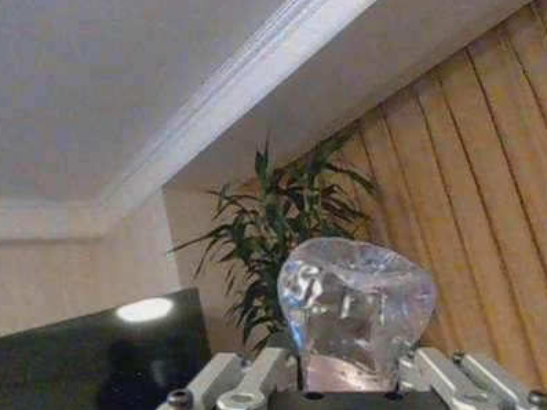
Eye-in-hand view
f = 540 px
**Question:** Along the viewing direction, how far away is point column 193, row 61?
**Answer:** around 2378 millimeters

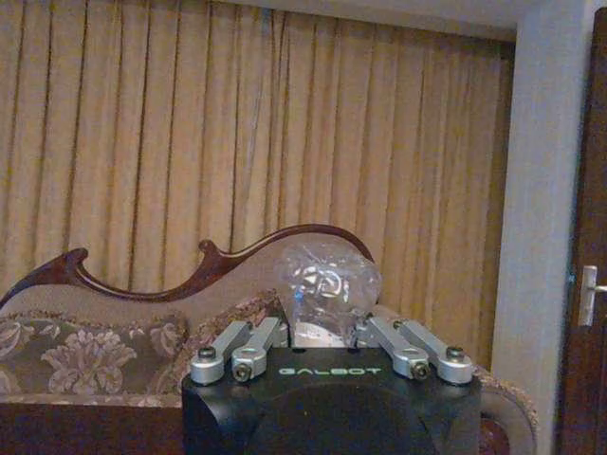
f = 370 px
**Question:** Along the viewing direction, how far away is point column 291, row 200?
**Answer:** around 2244 millimeters

